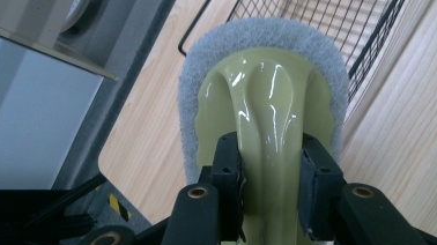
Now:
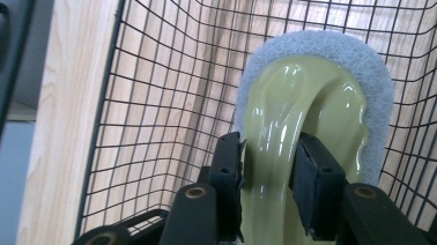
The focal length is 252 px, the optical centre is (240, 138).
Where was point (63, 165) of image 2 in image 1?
[168, 65]
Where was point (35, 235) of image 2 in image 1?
[133, 108]
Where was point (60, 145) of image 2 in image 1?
[170, 52]
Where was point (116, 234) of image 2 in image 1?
on the gripper
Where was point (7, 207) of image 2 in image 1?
[60, 138]
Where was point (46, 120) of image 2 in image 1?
[164, 37]
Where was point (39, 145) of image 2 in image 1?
[155, 51]
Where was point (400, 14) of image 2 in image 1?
out of view
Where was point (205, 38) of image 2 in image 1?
out of view
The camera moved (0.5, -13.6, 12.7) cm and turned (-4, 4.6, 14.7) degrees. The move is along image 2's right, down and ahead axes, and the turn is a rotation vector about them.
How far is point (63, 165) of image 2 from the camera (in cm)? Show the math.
In image 1: (168, 65)
Lens distortion: small
With the camera's turn undone = (168, 65) rotated by (4, -4.6, -14.7) degrees = (124, 68)
Parallax in y = 68 − 165 = -97 px
Pixels from centre = 68 − 138 = -70 px
Depth = (focal length × move down − pixels from centre × move ahead) ÷ parallax = (252 × (-13.6) − (-70) × 12.7) ÷ (-97) = (-3427.2 − (-889)) ÷ (-97) = -2538.2 ÷ (-97) = 26.2 cm
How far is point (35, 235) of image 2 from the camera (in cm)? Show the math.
In image 1: (133, 108)
Lens distortion: small
With the camera's turn undone = (133, 108) rotated by (4, -4.6, -14.7) degrees = (101, 121)
Parallax in y = 121 − 235 = -114 px
Pixels from centre = 121 − 138 = -17 px
Depth = (focal length × move down − pixels from centre × move ahead) ÷ parallax = (252 × (-13.6) − (-17) × 12.7) ÷ (-114) = (-3427.2 − (-215.9)) ÷ (-114) = -3211.3 ÷ (-114) = 28.2 cm
